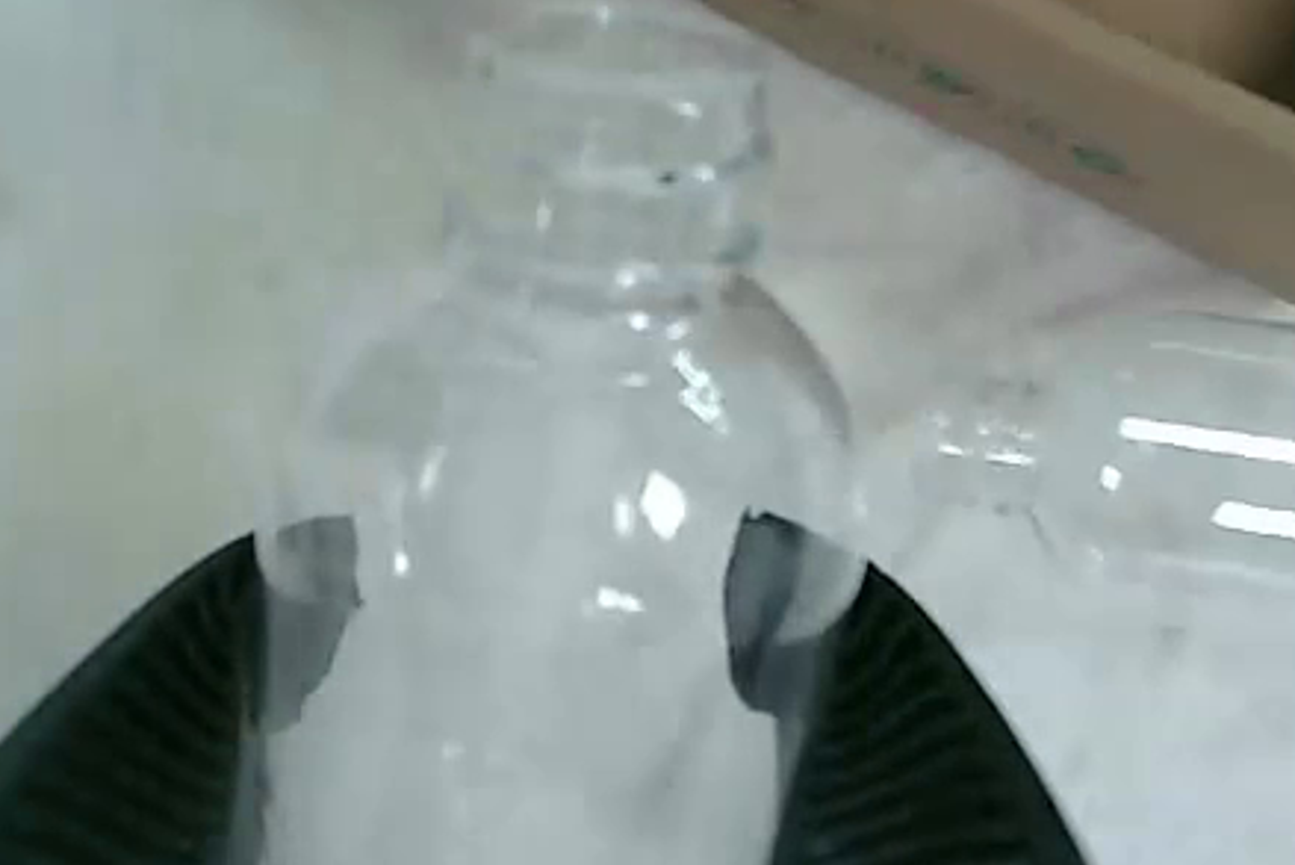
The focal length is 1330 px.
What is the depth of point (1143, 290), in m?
0.203
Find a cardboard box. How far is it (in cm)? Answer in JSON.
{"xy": [945, 48], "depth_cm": 17.6}
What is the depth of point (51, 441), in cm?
22.0
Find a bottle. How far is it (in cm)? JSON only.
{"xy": [1187, 441], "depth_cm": 20.2}
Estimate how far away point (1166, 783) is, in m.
0.200
